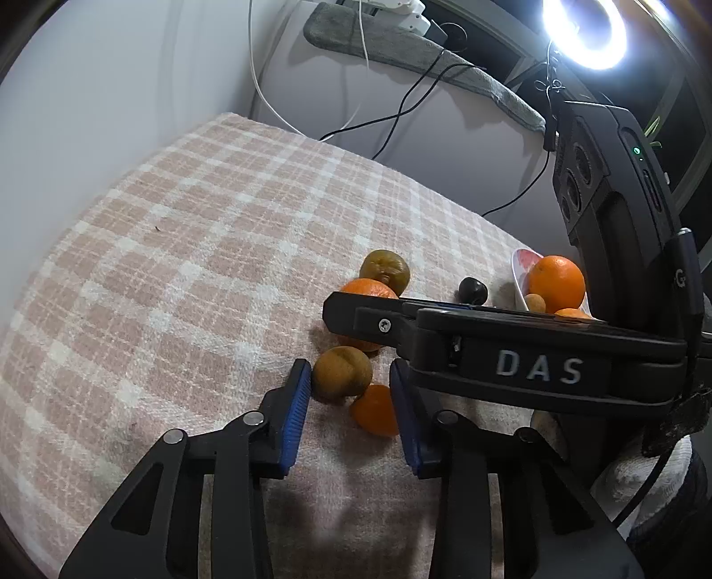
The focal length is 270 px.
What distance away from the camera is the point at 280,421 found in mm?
76

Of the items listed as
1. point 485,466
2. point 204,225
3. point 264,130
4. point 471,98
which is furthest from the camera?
point 471,98

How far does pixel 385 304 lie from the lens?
0.344 feet

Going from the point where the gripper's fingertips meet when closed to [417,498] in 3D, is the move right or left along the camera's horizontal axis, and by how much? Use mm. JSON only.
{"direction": "right", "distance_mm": 33}

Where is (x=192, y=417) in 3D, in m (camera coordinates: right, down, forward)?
(-0.067, 0.051, 0.093)

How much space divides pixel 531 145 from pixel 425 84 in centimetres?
22.5

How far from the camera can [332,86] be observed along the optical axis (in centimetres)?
34.8

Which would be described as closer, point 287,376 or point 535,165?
point 287,376

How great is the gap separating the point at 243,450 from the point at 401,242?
199mm

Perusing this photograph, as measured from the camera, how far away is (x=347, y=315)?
11.5 centimetres

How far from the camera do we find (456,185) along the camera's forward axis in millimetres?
464

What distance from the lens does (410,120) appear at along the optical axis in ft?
1.261

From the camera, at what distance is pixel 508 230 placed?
522 millimetres

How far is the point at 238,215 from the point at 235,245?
0.030 m

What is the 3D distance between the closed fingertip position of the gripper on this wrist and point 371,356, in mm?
21

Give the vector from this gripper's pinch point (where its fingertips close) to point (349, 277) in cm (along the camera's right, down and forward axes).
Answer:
(-0.1, -4.7, 4.8)

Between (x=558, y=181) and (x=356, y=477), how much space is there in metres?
0.187

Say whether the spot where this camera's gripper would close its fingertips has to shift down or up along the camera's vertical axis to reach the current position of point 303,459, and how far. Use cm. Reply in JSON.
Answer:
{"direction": "down", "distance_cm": 3.6}

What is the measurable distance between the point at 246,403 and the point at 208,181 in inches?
6.72

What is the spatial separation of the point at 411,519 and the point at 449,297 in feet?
0.529

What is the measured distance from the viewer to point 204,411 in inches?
3.84

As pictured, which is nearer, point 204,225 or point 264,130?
point 204,225

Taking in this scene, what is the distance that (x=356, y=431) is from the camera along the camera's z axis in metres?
0.119

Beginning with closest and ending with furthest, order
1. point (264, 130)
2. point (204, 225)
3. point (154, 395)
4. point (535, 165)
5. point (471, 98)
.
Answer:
point (154, 395), point (204, 225), point (264, 130), point (471, 98), point (535, 165)

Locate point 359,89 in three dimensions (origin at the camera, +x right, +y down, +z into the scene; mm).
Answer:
(14, -332, 349)

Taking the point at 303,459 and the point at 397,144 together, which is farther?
the point at 397,144

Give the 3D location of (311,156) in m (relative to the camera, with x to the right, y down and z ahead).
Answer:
(-0.042, -0.146, 0.260)
